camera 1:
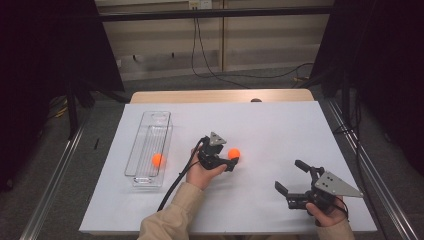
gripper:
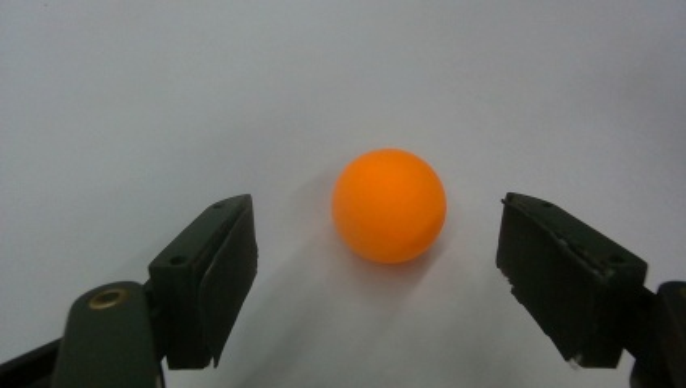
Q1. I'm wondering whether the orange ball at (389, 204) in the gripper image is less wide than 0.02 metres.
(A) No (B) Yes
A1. (A)

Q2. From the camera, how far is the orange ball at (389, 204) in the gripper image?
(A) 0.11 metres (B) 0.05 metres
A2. (A)

